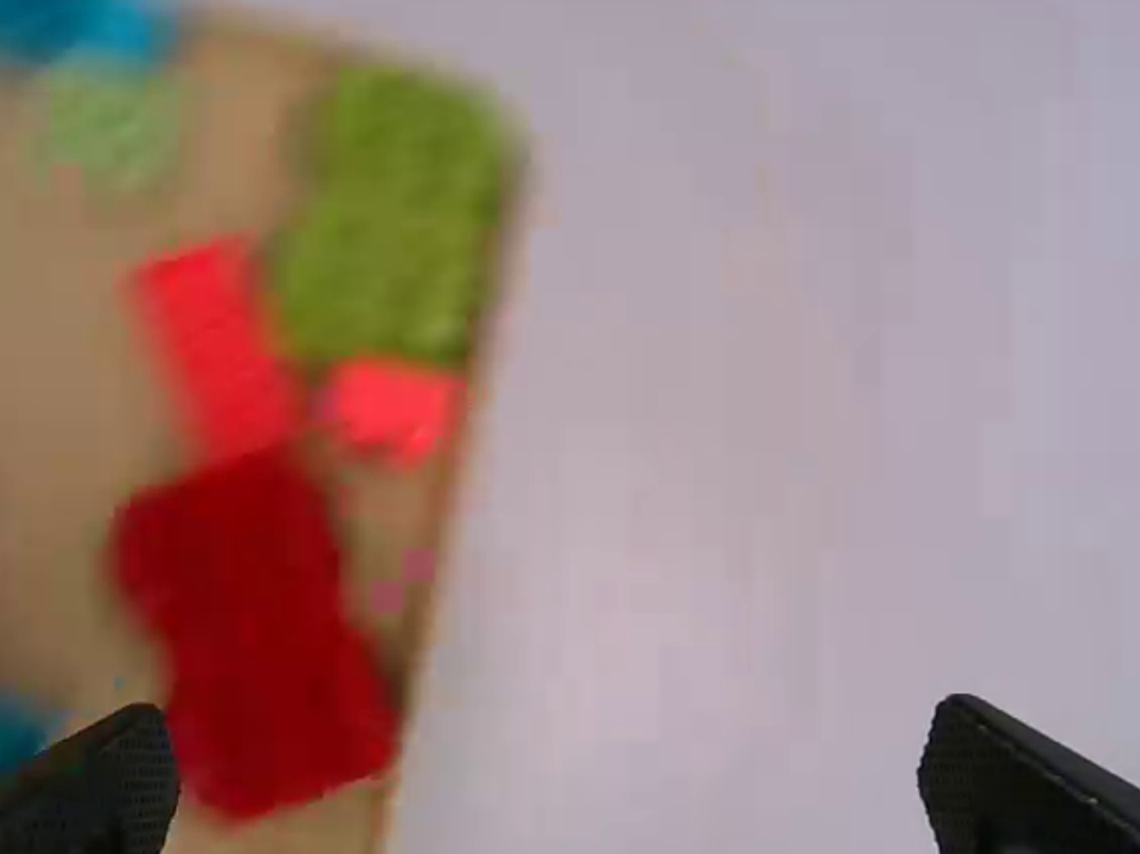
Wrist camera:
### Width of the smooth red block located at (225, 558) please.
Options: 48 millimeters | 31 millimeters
48 millimeters

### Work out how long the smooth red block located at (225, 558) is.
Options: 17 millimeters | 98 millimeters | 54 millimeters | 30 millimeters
98 millimeters

